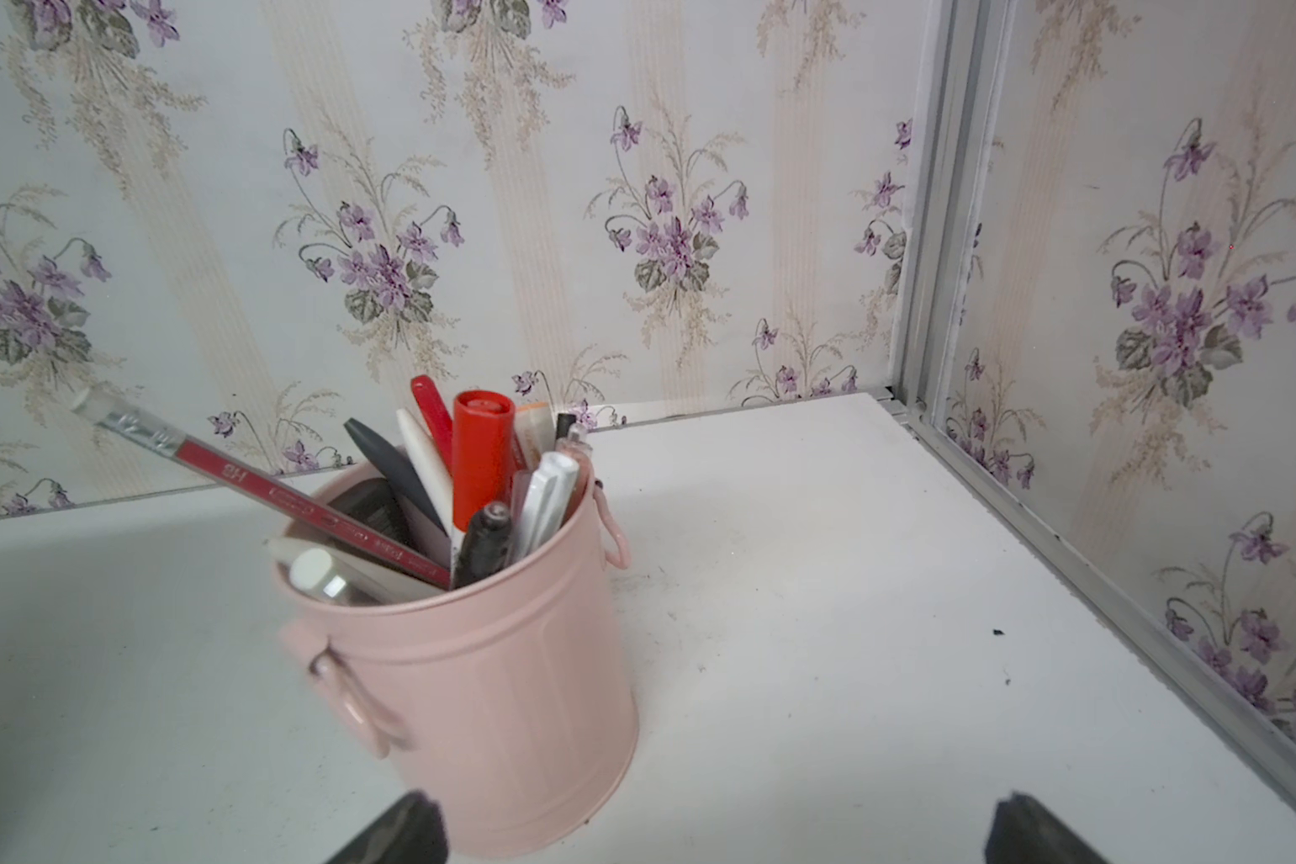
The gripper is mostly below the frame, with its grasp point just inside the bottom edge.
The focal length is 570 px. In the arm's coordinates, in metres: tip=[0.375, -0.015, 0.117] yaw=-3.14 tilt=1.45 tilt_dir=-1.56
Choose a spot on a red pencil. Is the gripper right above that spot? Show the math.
Red pencil: at (259, 490)
Spot straight below the gripper: below the image
Error right in the image ~ -0.117 m
Error up in the image ~ 0.074 m
Image right, in the arm's axes = (cos(yaw), sin(yaw)) = (cos(-3.14), sin(-3.14)) = (-1.000, -0.002)
Image up, in the arm's axes = (-sin(yaw), cos(yaw)) = (0.002, -1.000)
Move = error right * image right + error up * image up = -0.117 * (-1.000, -0.002) + 0.074 * (0.002, -1.000) = (0.117, -0.074) m
Goal = tip + move = (0.375, -0.015) + (0.117, -0.074) = (0.492, -0.089) m
Length of the move = sqrt(0.117**2 + (-0.074)**2) = 0.138 m
Lined up (within 0.02 m)? 0.138 >= 0.02, so no
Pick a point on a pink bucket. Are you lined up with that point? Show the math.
Pink bucket: at (496, 700)
Spot straight below the gripper: below the image
Error right in the image ~ -0.064 m
Error up in the image ~ 0.057 m
Image right, in the arm's axes = (cos(yaw), sin(yaw)) = (cos(-3.14), sin(-3.14)) = (-1.000, -0.002)
Image up, in the arm's axes = (-sin(yaw), cos(yaw)) = (0.002, -1.000)
Move = error right * image right + error up * image up = -0.064 * (-1.000, -0.002) + 0.057 * (0.002, -1.000) = (0.064, -0.057) m
Goal = tip + move = (0.375, -0.015) + (0.064, -0.057) = (0.439, -0.072) m
Length of the move = sqrt(0.064**2 + (-0.057)**2) = 0.086 m
Lined up (within 0.02 m)? 0.086 >= 0.02, so no
